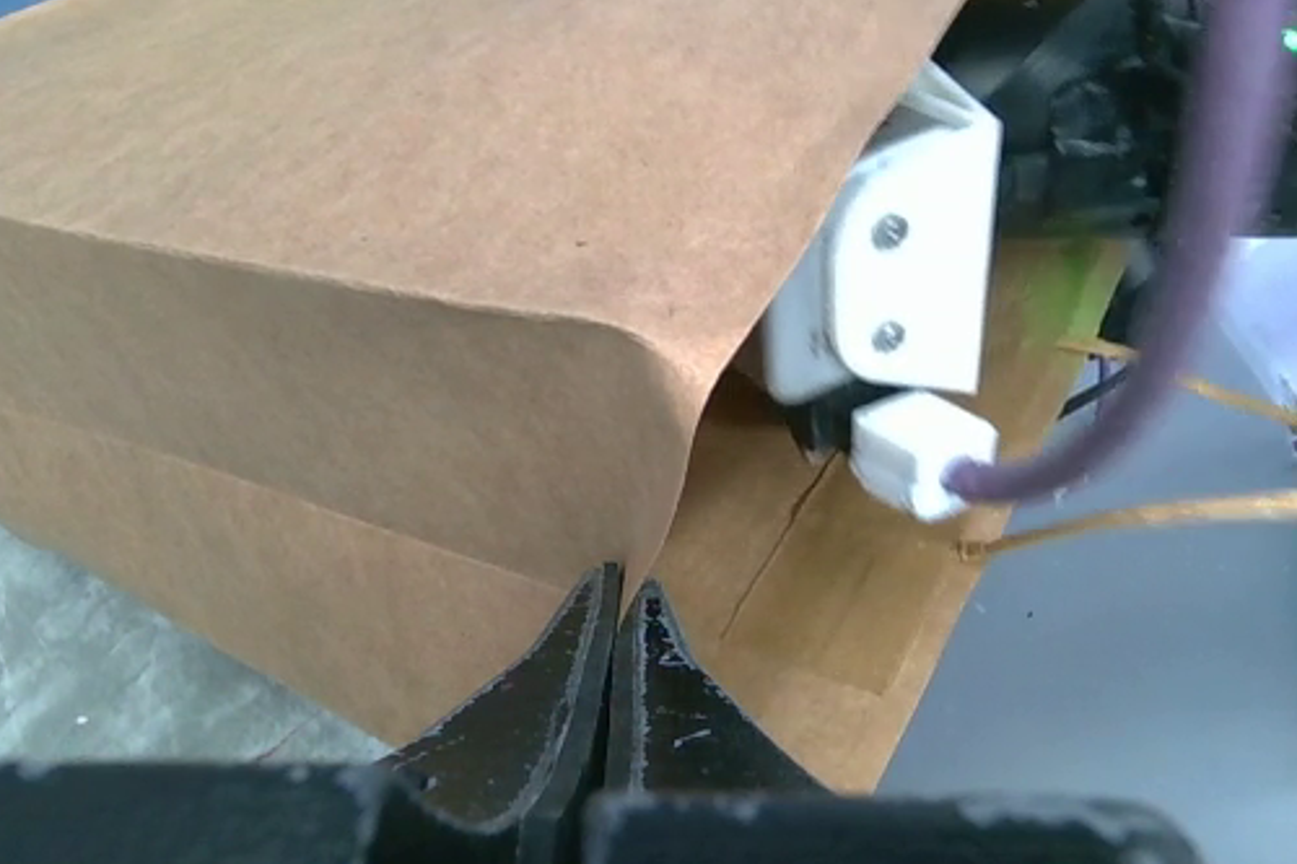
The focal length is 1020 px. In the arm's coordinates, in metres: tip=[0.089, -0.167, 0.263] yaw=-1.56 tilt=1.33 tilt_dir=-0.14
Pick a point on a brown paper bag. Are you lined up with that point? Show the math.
Brown paper bag: at (315, 265)
Spot straight below the gripper: (274, 770)
Gap right in the image ≈ -0.051 m (measured in the arm's xy plane; from this camera angle, the point appears right of the landing spot)
Gap up in the image ≈ 0.040 m
Image right, in the arm's axes = (cos(yaw), sin(yaw)) = (cos(-1.56), sin(-1.56)) = (0.011, -1.000)
Image up, in the arm's axes = (-sin(yaw), cos(yaw)) = (1.000, 0.011)
Move = gap right × image right + gap up × image up = -0.051 × (0.011, -1.000) + 0.040 × (1.000, 0.011) = (0.039, 0.051) m
Goal = tip + move = (0.089, -0.167) + (0.039, 0.051) = (0.128, -0.116) m
Distance to move = √(0.039² + 0.051²) = 0.064 m
Lined up (within 0.02 m)? 0.064 ≥ 0.02, so no
